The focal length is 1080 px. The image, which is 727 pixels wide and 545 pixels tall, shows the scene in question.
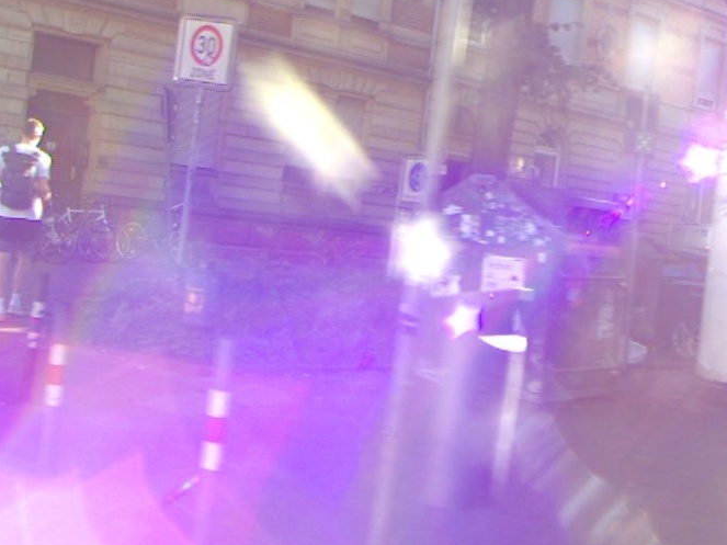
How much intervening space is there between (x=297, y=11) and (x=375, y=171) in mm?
4017

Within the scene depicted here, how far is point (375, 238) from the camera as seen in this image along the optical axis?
85.6ft

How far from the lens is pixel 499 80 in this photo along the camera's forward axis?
11.5m

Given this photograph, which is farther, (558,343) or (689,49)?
(689,49)

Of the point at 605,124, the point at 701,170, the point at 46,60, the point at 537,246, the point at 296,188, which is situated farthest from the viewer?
the point at 701,170

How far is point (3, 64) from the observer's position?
70.0ft

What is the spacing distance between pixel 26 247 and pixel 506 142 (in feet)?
16.6

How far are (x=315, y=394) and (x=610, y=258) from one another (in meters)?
2.71

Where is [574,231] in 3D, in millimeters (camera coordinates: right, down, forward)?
(1859, -340, 9364)

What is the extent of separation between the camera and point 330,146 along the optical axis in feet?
83.5

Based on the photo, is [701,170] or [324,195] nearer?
[324,195]

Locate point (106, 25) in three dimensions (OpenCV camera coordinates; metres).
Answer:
(-4.87, -4.64, 22.26)

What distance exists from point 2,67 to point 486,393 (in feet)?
64.4

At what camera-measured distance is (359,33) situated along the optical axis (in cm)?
2528

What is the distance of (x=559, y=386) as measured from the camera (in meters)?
8.80

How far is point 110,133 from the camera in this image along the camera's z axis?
73.9 feet

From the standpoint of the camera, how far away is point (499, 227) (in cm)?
893

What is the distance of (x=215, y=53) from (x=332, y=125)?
14.8 m

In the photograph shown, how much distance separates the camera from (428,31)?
26.5 metres

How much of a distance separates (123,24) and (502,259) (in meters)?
15.4

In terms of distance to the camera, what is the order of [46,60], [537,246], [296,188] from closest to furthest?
[537,246], [46,60], [296,188]

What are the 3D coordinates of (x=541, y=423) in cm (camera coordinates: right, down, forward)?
(137, 112, 819)

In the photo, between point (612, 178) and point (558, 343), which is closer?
point (558, 343)
